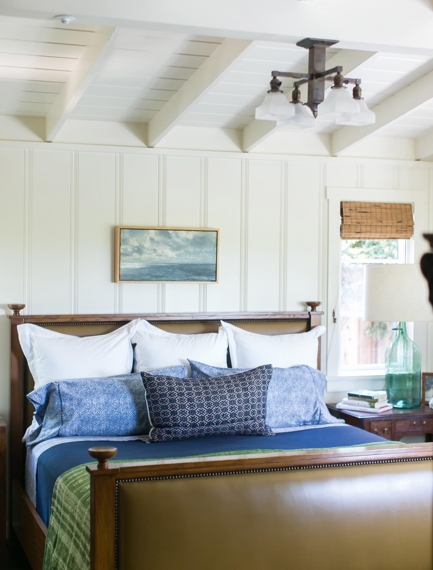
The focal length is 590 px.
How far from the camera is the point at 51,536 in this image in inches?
95.3

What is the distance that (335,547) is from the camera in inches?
79.0

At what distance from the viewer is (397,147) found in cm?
438

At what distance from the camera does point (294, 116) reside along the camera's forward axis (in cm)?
246

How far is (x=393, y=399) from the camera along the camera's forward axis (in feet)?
13.6

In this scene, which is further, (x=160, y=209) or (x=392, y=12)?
(x=160, y=209)

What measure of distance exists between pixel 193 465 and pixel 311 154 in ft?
9.37

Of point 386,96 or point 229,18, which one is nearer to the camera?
point 229,18

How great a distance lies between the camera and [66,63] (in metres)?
2.90

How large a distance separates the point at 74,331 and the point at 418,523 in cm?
235

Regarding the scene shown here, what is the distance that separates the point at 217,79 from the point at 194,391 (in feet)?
5.14

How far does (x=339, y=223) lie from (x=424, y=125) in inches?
34.4

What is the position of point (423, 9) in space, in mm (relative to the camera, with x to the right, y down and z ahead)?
(785, -1044, 2227)

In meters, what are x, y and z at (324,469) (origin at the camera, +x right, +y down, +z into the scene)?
(0.39, 0.65, 2.08)

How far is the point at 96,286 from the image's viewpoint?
150 inches

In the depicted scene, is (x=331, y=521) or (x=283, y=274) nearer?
(x=331, y=521)

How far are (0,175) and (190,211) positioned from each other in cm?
124

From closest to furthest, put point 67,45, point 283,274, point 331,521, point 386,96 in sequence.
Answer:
point 331,521
point 67,45
point 386,96
point 283,274

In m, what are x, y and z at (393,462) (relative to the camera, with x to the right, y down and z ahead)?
(0.66, 0.66, 2.17)

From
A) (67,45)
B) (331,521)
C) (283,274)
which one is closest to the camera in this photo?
(331,521)

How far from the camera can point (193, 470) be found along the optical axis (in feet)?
6.40

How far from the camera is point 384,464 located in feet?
7.08

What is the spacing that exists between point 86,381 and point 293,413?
1.20 m
